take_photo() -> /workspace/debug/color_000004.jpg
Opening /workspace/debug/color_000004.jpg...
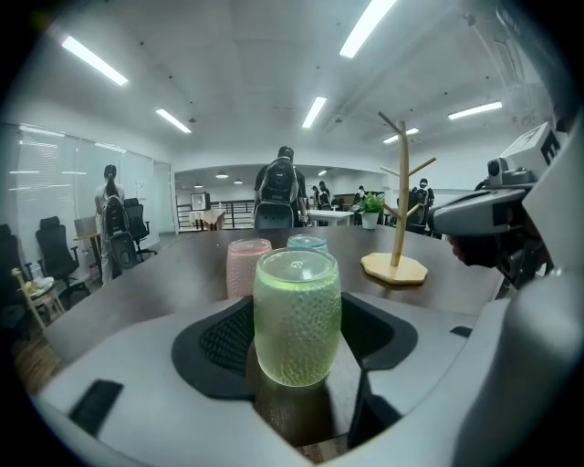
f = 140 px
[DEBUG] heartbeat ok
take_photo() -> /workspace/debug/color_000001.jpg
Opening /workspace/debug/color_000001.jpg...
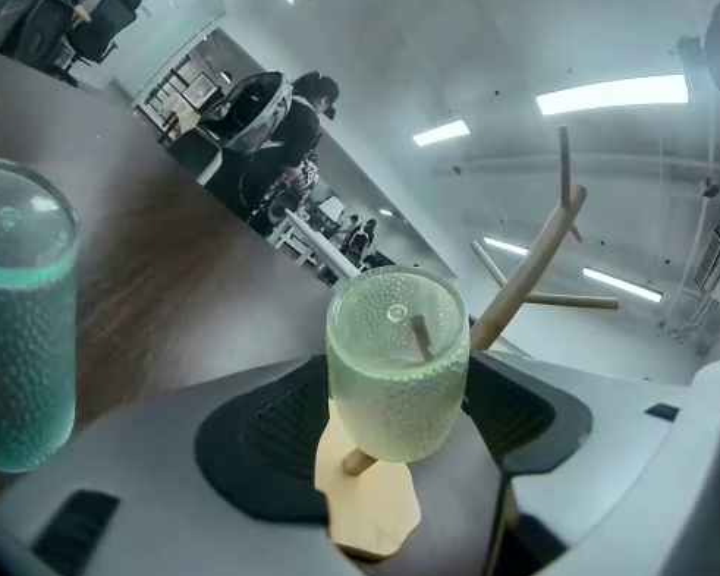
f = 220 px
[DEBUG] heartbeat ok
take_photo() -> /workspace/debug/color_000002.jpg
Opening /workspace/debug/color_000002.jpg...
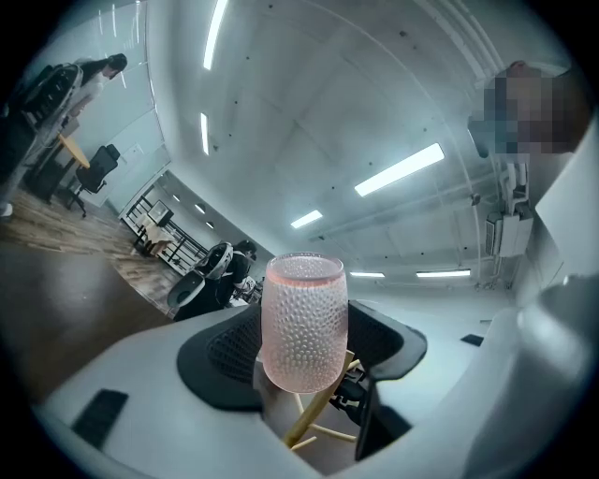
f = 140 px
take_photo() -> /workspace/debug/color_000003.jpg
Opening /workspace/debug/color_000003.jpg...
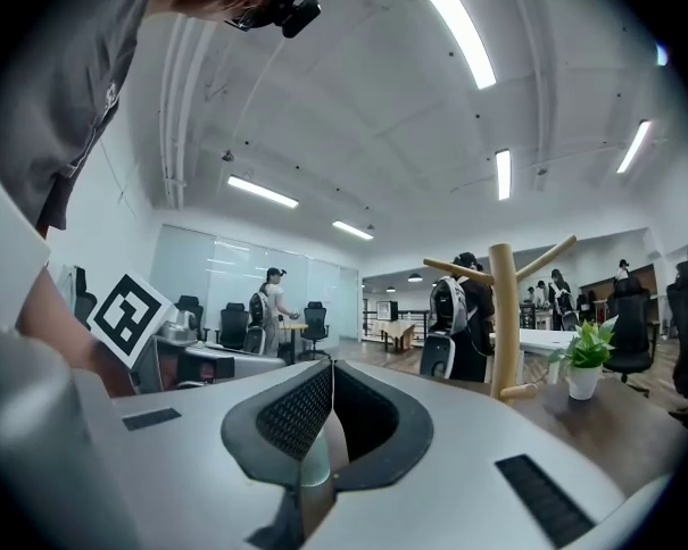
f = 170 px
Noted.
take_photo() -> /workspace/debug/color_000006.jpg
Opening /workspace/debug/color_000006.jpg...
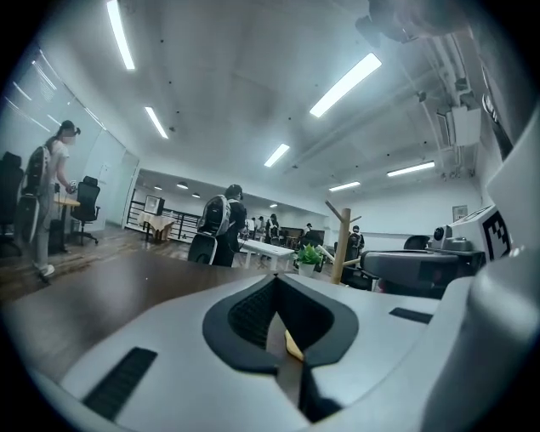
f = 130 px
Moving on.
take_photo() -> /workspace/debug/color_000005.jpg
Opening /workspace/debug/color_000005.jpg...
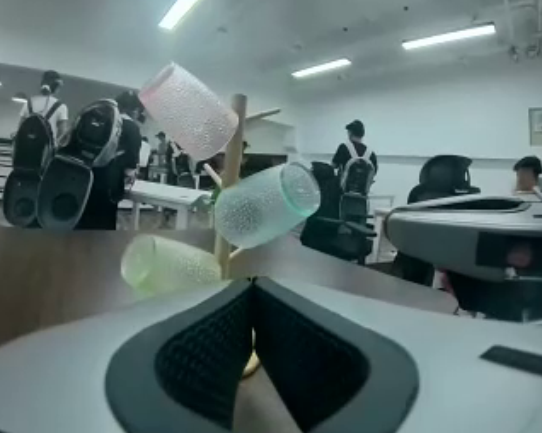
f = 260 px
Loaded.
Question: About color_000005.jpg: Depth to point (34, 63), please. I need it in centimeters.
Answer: approx. 258 cm

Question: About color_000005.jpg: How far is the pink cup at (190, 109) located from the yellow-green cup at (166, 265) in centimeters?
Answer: approx. 16 cm

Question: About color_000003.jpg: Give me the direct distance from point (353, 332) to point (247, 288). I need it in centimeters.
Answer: approx. 338 cm

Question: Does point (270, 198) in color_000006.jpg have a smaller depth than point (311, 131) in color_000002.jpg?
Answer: no

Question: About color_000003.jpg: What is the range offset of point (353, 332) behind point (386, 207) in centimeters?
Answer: approx. 90 cm

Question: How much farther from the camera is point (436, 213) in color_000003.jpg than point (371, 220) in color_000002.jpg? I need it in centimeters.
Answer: 92 cm

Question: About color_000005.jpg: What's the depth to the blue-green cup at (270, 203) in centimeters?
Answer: approx. 25 cm

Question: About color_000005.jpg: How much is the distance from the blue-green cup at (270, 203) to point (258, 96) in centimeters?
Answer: approx. 600 cm

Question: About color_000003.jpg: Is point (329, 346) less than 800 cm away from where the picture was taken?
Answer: yes

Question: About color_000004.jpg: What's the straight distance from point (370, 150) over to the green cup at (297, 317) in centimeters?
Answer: approx. 645 cm

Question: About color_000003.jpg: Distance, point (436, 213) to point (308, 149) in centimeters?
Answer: approx. 351 cm

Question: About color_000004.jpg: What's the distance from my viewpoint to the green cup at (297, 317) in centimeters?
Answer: approx. 7 cm

